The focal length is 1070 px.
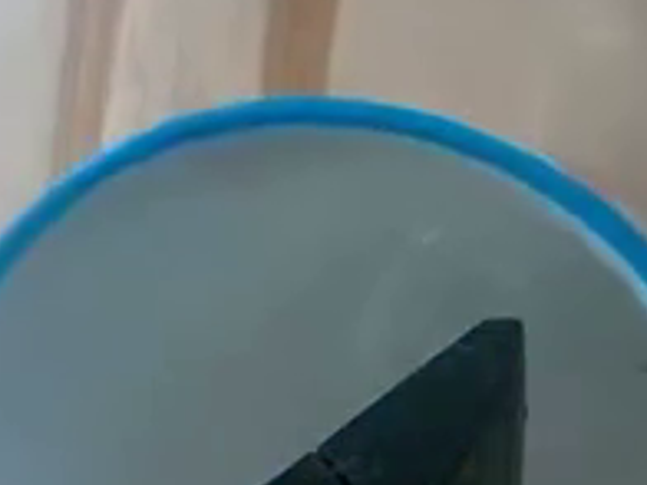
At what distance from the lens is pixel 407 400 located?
0.086 m

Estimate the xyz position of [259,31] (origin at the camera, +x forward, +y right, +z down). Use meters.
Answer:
(0.213, -0.011, -0.041)

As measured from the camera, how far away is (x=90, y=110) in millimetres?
226

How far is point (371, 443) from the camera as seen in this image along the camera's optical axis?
78 millimetres

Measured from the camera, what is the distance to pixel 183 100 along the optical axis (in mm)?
219

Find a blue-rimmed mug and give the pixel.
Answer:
(335, 420)

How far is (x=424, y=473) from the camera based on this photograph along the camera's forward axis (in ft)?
0.239

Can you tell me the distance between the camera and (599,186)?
7.52 inches

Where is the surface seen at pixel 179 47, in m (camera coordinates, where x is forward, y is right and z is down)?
(0.219, -0.027, -0.038)

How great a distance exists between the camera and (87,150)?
0.228m

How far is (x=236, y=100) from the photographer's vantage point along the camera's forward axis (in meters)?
0.216
